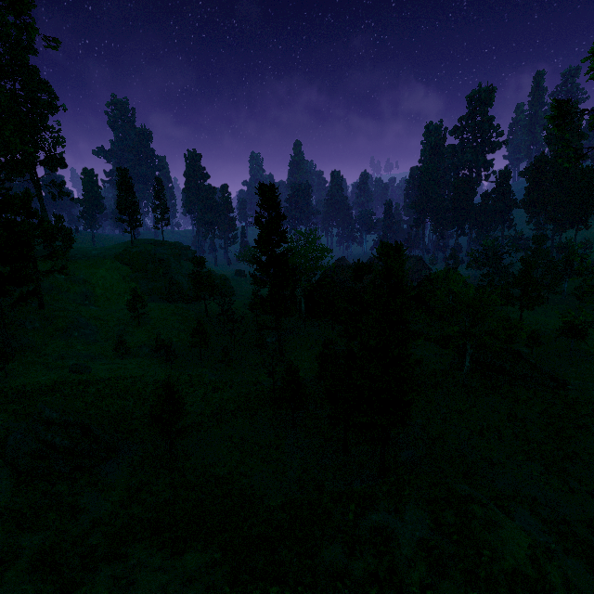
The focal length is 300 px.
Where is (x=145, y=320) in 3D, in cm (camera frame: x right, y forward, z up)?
(-2515, 4922, -392)

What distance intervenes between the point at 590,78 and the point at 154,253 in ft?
218

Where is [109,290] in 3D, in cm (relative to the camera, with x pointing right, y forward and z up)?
(-3459, 5494, 112)

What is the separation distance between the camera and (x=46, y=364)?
111 feet

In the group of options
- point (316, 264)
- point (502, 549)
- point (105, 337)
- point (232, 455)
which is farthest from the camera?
point (316, 264)

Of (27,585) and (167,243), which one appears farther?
(167,243)

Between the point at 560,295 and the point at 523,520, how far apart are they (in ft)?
240

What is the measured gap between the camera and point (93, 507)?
17.0m

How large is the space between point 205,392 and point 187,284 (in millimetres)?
35955

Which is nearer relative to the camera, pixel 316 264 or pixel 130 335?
pixel 130 335

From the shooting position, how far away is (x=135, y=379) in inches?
1325

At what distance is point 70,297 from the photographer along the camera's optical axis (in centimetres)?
5056

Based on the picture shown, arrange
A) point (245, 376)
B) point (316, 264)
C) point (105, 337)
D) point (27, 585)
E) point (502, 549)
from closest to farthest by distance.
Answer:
point (502, 549) < point (27, 585) < point (245, 376) < point (105, 337) < point (316, 264)

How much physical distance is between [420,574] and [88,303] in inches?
2301

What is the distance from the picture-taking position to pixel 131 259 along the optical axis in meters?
58.4

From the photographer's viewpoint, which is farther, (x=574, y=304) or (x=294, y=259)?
(x=574, y=304)

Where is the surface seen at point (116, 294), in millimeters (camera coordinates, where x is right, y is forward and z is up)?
(-33525, 55156, 431)

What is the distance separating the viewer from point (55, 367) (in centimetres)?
3378

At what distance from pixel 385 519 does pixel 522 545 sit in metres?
5.19

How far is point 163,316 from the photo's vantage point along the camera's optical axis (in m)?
51.5

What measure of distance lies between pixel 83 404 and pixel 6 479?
33.5 feet

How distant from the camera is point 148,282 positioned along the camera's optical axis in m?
59.0

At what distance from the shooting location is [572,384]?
30719mm
